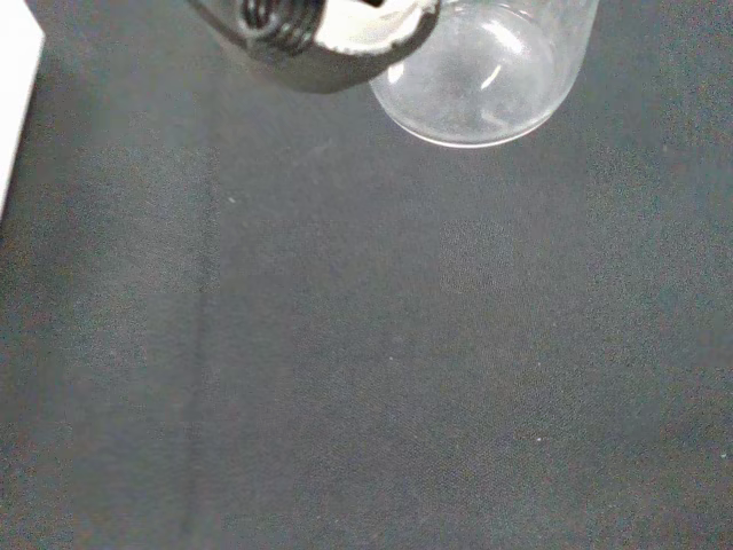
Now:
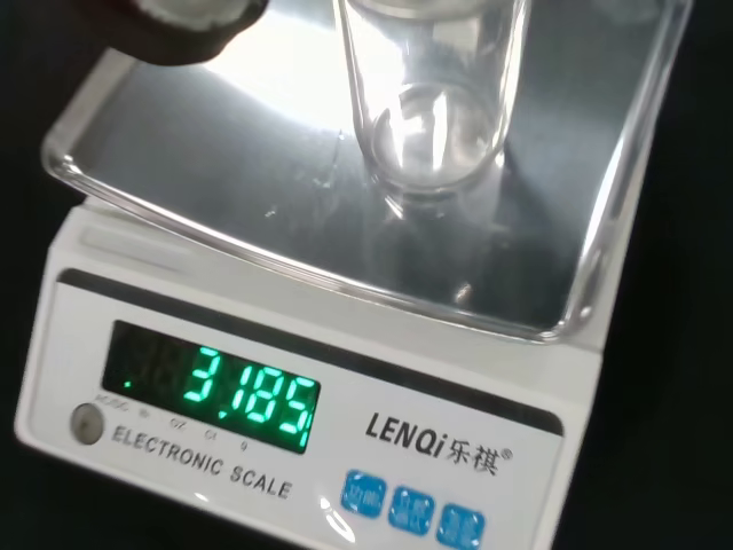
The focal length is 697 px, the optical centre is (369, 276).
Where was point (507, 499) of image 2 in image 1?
out of view
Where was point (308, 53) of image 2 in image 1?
out of view
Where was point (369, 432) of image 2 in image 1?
out of view
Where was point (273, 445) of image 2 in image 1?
out of view
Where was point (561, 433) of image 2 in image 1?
out of view
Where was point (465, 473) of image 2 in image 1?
out of view
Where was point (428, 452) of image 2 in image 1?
out of view
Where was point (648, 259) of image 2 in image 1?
out of view
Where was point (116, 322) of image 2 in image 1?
out of view
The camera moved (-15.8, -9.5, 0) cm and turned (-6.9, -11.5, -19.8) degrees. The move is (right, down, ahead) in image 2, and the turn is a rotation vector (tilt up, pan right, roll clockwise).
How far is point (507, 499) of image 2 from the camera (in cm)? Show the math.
Same point in image 1: out of view, so can't triangulate
Estimated depth ≈ 21.4 cm
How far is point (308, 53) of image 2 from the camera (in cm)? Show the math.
Same point in image 1: out of view, so can't triangulate
Estimated depth ≈ 26.5 cm
